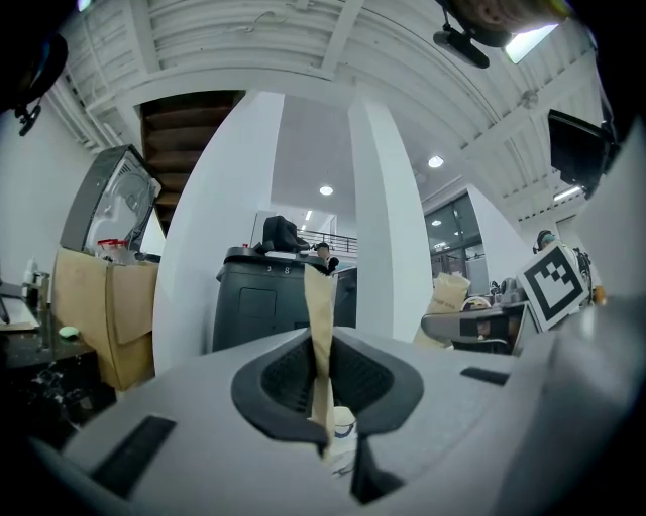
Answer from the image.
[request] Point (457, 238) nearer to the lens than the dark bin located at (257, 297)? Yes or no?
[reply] No
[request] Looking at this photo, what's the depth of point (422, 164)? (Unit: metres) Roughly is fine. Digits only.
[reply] 4.0
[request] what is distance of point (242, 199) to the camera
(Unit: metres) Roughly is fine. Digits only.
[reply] 1.2
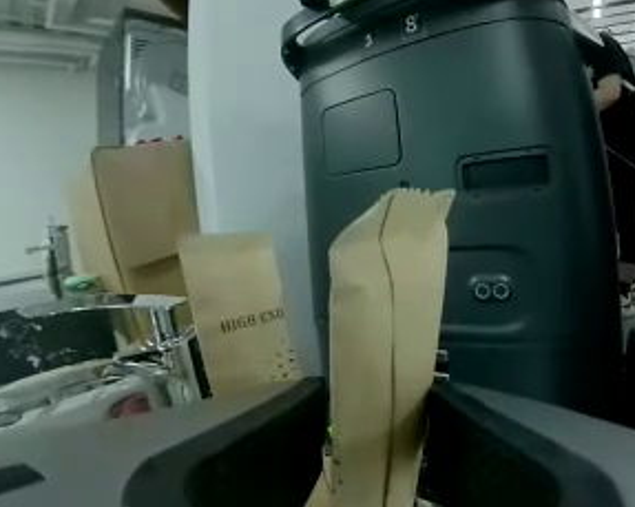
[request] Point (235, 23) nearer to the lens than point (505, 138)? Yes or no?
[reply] No
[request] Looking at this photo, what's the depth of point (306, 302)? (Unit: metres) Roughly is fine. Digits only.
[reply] 0.9
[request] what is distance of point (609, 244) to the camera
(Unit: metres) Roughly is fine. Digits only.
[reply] 0.4
